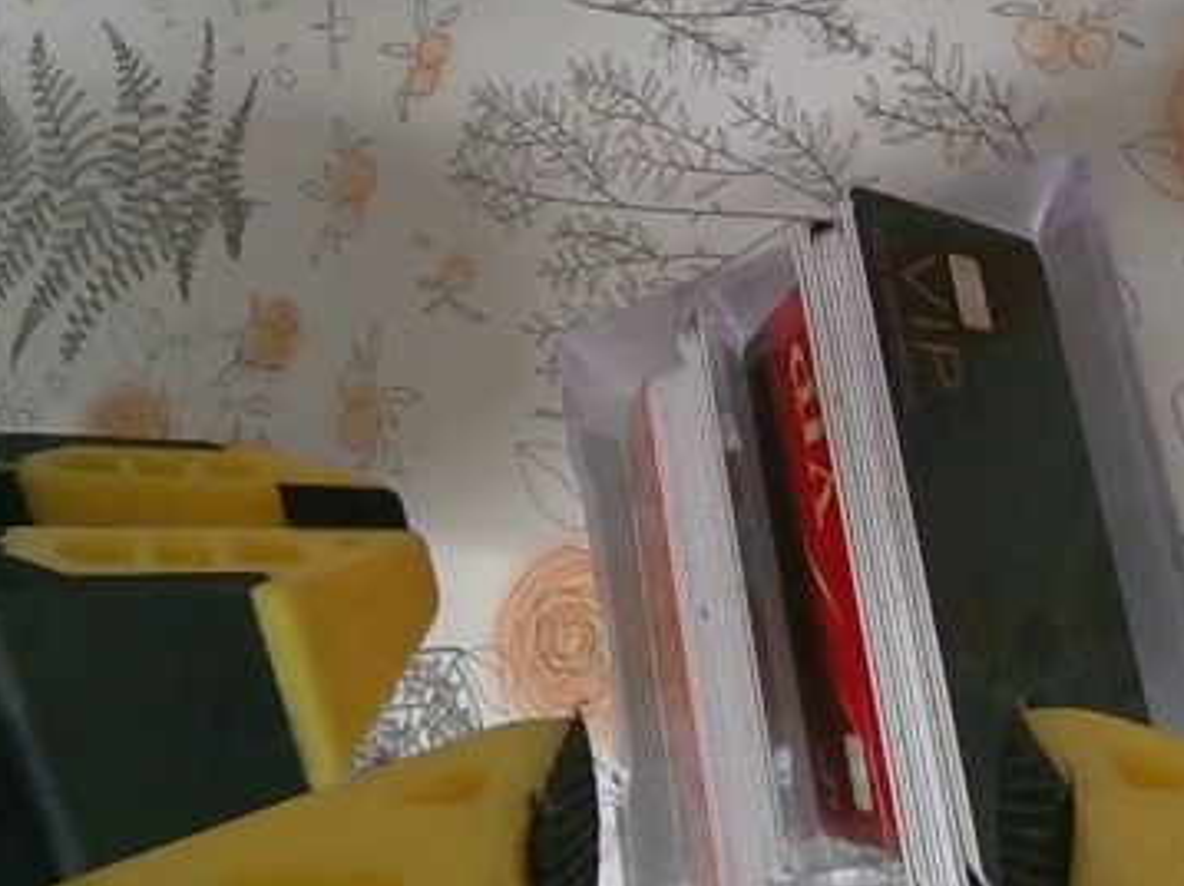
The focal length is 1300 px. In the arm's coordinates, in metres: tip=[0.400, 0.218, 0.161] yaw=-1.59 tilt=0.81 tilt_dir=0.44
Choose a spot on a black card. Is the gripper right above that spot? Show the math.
Black card: at (990, 447)
Where the gripper would land: (1149, 687)
Offset right in the picture ≈ -0.008 m
Offset up in the picture ≈ 0.034 m
Picture right, in the arm's axes = (cos(yaw), sin(yaw)) = (cos(-1.59), sin(-1.59)) = (-0.019, -1.000)
Picture up, in the arm's axes = (-sin(yaw), cos(yaw)) = (1.000, -0.019)
Move = offset right · picture right + offset up · picture up = -0.008 · (-0.019, -1.000) + 0.034 · (1.000, -0.019) = (0.034, 0.007) m
Target = tip + move = (0.400, 0.218) + (0.034, 0.007) = (0.434, 0.225) m
Distance to move = √(0.034² + 0.007²) = 0.035 m
Lined up (within 0.02 m)? 0.035 ≥ 0.02, so no
